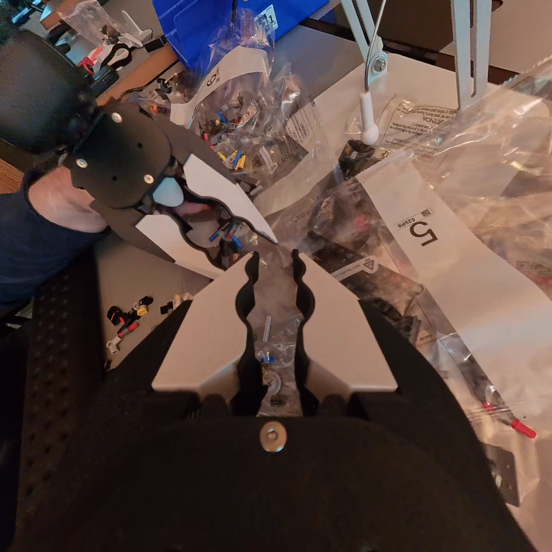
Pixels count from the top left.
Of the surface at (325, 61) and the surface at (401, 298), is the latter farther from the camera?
Nope
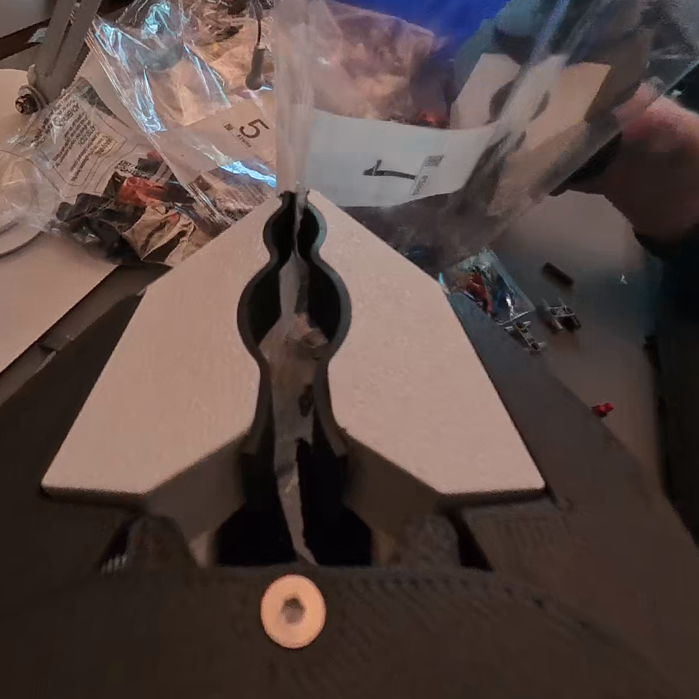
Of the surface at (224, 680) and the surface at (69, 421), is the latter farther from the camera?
Yep
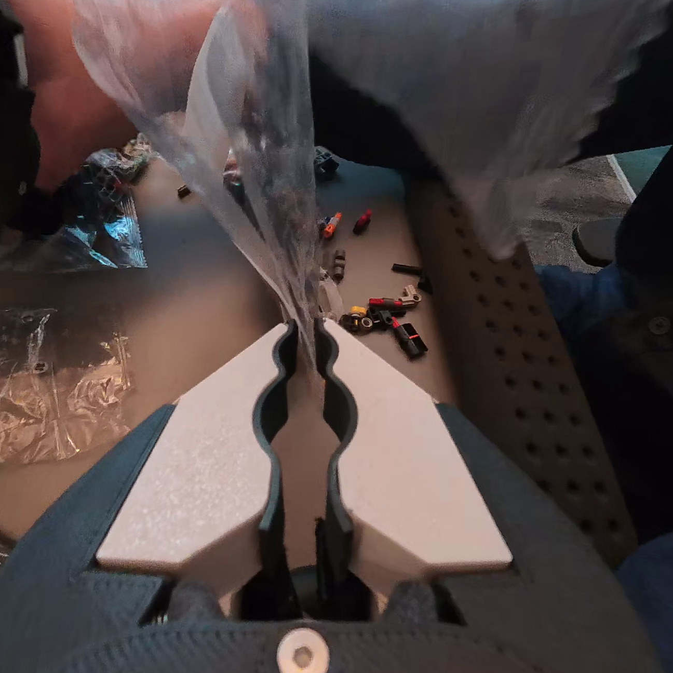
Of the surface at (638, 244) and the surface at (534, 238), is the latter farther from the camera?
Yep
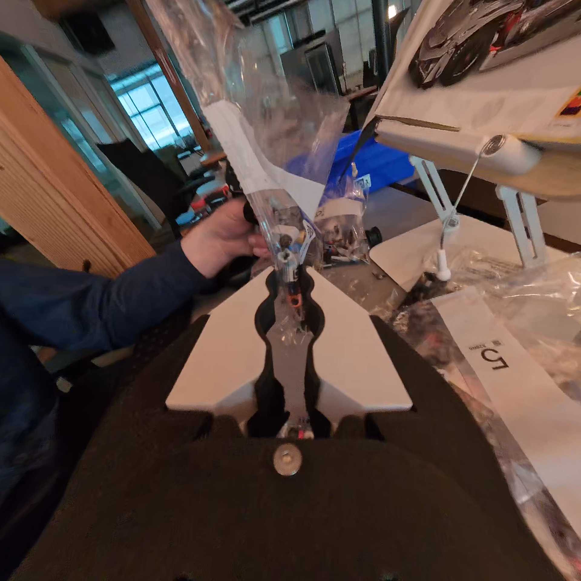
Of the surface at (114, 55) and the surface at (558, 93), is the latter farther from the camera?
Nope
